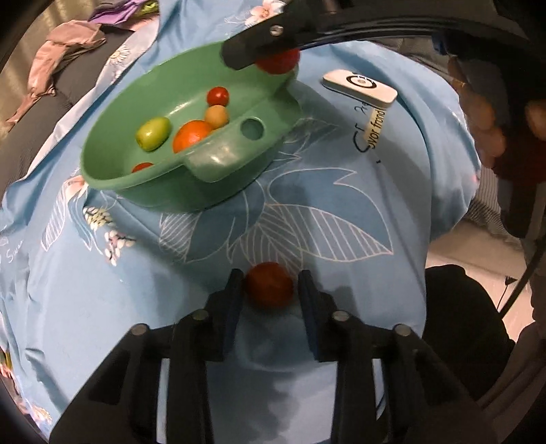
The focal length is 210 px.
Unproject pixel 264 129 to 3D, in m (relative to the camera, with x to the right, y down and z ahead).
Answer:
(-0.005, -0.046, 0.096)

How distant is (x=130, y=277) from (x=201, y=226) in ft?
0.228

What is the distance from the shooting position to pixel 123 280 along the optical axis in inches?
5.37

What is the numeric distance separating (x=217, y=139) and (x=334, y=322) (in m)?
0.095

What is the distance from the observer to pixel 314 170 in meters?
0.164

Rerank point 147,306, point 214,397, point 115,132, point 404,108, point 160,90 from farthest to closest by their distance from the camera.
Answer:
point 404,108 > point 160,90 > point 115,132 > point 147,306 > point 214,397

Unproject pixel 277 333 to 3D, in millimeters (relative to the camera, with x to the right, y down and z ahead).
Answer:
(2, 67, 115)

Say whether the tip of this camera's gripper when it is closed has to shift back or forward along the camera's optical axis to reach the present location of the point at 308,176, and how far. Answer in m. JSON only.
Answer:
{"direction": "forward", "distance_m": 0.033}

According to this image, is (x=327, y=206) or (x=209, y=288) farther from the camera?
(x=327, y=206)

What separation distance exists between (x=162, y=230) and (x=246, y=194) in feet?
0.259

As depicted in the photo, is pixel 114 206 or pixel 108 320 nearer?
pixel 108 320

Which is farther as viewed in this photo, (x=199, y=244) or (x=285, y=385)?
(x=199, y=244)

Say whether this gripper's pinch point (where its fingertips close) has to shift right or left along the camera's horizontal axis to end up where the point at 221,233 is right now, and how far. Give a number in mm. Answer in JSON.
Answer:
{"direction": "left", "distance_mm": 39}

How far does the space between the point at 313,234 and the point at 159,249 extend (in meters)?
0.116

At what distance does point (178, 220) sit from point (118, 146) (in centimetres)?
11.9

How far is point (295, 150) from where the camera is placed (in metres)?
0.177

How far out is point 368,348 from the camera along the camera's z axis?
59 mm

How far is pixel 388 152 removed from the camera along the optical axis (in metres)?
0.174

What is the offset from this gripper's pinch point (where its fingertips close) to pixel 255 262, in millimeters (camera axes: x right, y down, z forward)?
(-12, -8, 9)

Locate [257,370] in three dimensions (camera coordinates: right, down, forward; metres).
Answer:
(-0.011, 0.092, 0.108)

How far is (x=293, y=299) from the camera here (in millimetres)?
124

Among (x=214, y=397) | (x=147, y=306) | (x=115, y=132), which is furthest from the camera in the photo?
(x=115, y=132)

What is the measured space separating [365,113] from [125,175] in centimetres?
27.0

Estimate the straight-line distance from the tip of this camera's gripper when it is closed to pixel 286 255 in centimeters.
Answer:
1.8

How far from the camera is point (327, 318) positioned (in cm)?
8.1

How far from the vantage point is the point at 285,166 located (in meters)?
0.171

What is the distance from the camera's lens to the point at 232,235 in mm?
151
